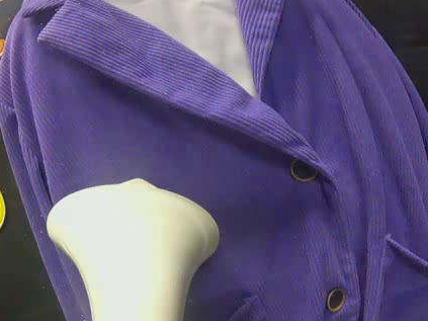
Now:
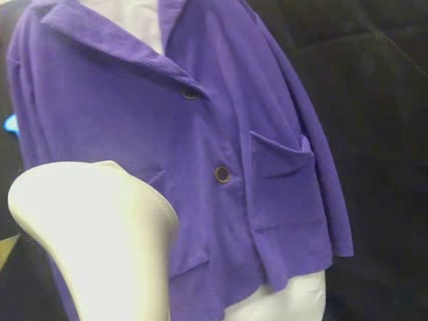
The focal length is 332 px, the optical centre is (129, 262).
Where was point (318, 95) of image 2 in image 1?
hidden
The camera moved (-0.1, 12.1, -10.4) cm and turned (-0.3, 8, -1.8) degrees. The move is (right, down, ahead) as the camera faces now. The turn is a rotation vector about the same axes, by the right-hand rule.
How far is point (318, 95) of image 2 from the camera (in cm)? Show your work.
Same point in image 1: hidden, so can't triangulate
Depth by eye ≈ 67.9 cm
